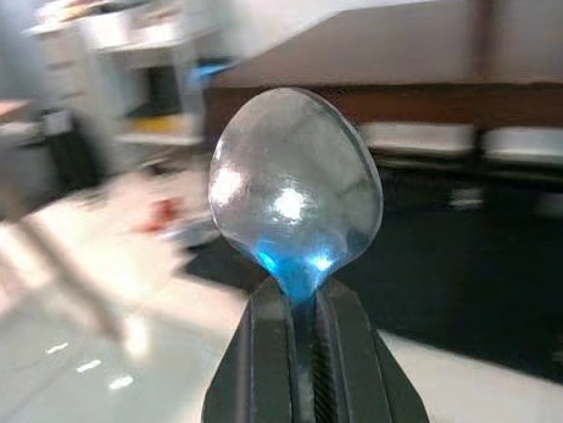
Work out how far point <304, 140> is from the camera's viewpoint. Reply in plain English. 120 mm.
What's the range from the camera to point <234, 162>? Reply in plain English. Depth: 125 mm.
Which sits further from the lens, point <302, 149> or point <260, 383>? Reply in plain English. Farther: point <302, 149>
